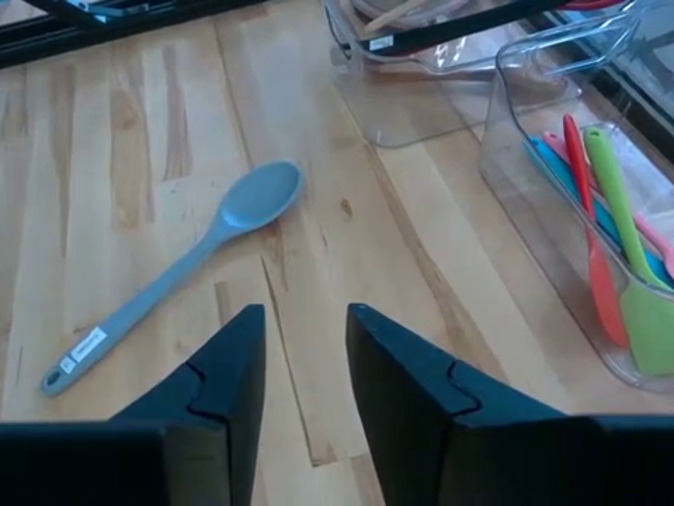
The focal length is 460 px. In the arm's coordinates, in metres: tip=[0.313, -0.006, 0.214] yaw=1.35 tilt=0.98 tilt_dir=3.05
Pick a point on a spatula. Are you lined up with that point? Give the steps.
Spatula: at (664, 339)
Spot straight below the gripper: (351, 477)
Gap right in the picture: about 0.214 m
Gap up in the picture: about 0.078 m
Picture right, in the arm's axes = (cos(yaw), sin(yaw)) = (cos(1.35), sin(1.35)) = (0.219, 0.976)
Picture up, in the arm's axes = (-sin(yaw), cos(yaw)) = (-0.976, 0.219)
Move = gap right * picture right + gap up * picture up = 0.214 * (0.219, 0.976) + 0.078 * (-0.976, 0.219) = (-0.029, 0.226) m
Target = tip + move = (0.313, -0.006) + (-0.029, 0.226) = (0.284, 0.220) m
Distance to move = sqrt((-0.029)^2 + 0.226^2) = 0.228 m
Lined up (within 0.02 m)? 0.228 >= 0.02, so no
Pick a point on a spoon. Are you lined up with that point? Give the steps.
Spoon: at (263, 194)
Spot straight below the gripper: (351, 477)
Gap right in the picture: about -0.057 m
Gap up in the picture: about 0.228 m
Picture right, in the arm's axes = (cos(yaw), sin(yaw)) = (cos(1.35), sin(1.35)) = (0.219, 0.976)
Picture up, in the arm's axes = (-sin(yaw), cos(yaw)) = (-0.976, 0.219)
Move = gap right * picture right + gap up * picture up = -0.057 * (0.219, 0.976) + 0.228 * (-0.976, 0.219) = (-0.235, -0.006) m
Target = tip + move = (0.313, -0.006) + (-0.235, -0.006) = (0.078, -0.012) m
Distance to move = sqrt((-0.235)^2 + (-0.006)^2) = 0.235 m
Lined up (within 0.02 m)? 0.235 >= 0.02, so no
